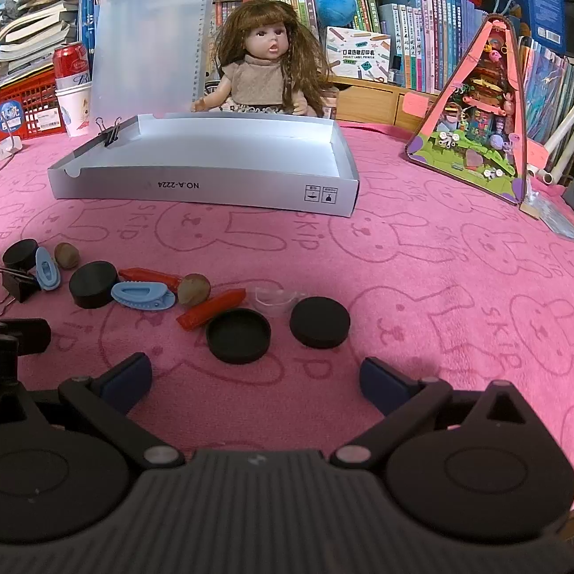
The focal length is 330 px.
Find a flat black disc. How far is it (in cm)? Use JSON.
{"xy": [319, 322], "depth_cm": 17.7}
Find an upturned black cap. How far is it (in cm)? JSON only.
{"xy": [238, 336], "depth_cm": 17.3}
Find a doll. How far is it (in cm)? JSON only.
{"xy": [267, 66], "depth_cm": 43.7}
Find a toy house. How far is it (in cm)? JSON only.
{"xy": [483, 110], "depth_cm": 31.6}
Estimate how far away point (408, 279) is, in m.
0.22
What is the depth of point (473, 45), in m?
0.26
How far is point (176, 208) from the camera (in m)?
0.28
